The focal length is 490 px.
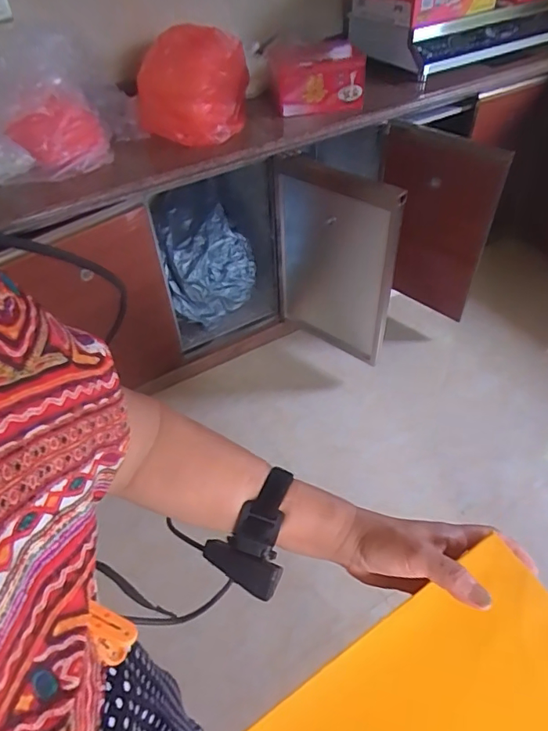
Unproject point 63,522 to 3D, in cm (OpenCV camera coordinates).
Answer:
(-11.1, 8.3, 25.7)

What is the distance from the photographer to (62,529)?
10.04 inches

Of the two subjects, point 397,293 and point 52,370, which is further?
point 397,293

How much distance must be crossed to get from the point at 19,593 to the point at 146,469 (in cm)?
18.3

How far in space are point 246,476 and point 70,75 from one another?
3.884 ft

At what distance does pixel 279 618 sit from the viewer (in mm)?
1194

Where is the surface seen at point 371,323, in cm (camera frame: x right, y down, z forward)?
(35.1, -15.1, 175.9)

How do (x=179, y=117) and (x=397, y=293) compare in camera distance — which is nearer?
(x=179, y=117)

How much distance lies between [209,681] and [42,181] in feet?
4.17

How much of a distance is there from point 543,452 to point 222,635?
112.2cm

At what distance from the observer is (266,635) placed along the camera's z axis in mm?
1177

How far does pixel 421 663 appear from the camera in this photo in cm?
35.7

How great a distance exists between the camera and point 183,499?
1.321ft

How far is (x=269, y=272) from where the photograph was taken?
73.69 inches

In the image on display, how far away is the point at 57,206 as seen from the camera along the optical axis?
1.26 metres

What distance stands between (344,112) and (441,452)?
1.29 meters

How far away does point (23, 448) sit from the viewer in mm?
226

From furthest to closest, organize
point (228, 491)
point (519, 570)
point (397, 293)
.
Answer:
point (397, 293) → point (228, 491) → point (519, 570)

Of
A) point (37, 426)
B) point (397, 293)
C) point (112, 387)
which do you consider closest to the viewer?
point (37, 426)

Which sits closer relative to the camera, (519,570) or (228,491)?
(519,570)

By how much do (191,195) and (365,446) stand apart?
1.01 meters

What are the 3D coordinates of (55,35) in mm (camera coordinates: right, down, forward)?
(-510, -771, 1141)

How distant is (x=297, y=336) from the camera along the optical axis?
1.92m
